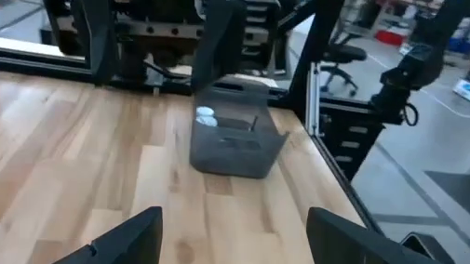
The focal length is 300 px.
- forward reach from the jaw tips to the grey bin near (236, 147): 12.2 inches.
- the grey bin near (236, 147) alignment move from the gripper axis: Right: 0.8 inches / down: 2.3 inches.
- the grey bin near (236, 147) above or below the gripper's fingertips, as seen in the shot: Above.
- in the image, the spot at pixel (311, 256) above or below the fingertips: Below.
